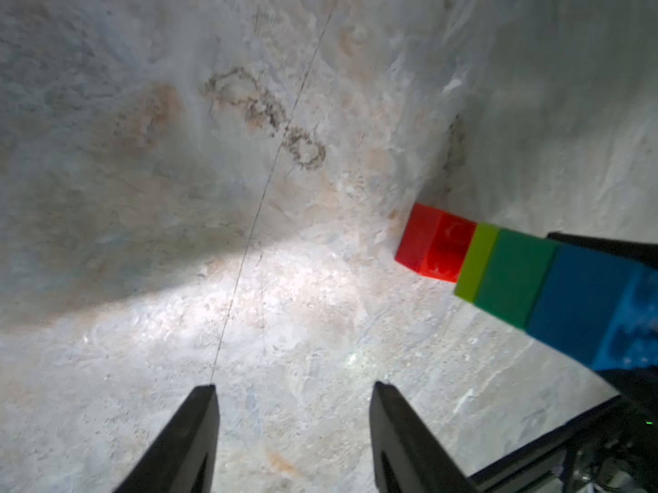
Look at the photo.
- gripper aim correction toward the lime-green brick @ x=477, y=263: 79 mm right, 17 mm up
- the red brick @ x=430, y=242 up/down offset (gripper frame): 13 mm up
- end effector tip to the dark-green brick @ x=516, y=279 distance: 93 mm
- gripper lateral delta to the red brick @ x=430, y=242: 68 mm right
